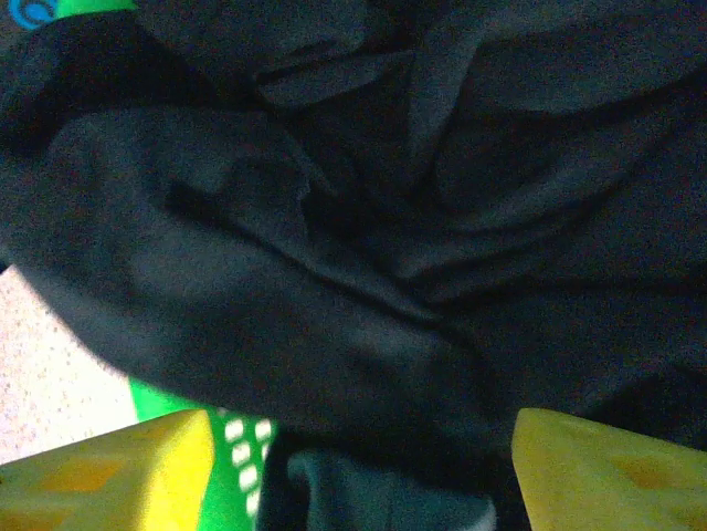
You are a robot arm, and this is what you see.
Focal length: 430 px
Question: Please tell me the depth of the t-shirts at (365, 221) as seen from the camera.
[A] 0.09 m [B] 0.14 m
Answer: B

Question: Give the depth of the point at (196, 280) relative to the camera.
[A] 0.12 m [B] 0.07 m
Answer: A

Question: camera to the green basket at (166, 401) distance pls
[A] 0.19 m [B] 0.12 m [C] 0.08 m
Answer: B

Question: Determine whether the point at (376, 49) is located at a distance greater than 0.3 m from the camera.
[A] Yes [B] No
Answer: B

